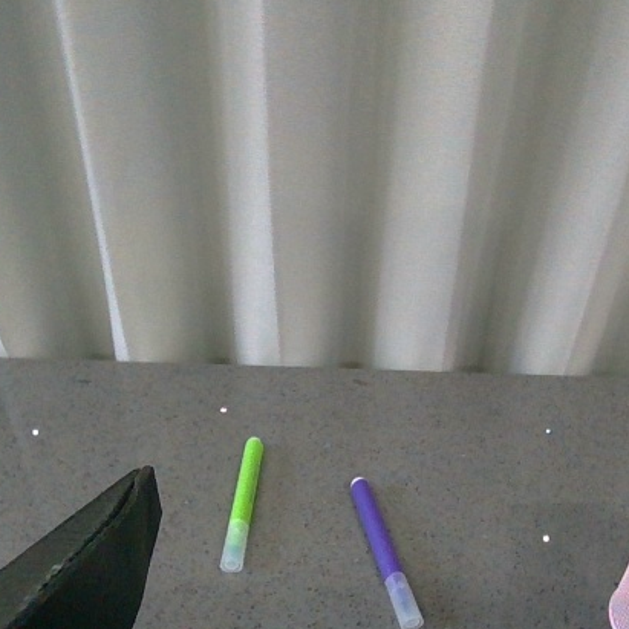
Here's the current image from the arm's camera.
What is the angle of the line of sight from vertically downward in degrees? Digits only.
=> 62
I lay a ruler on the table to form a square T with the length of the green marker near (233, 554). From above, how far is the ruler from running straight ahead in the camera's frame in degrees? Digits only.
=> 87
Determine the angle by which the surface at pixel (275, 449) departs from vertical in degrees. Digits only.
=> 90
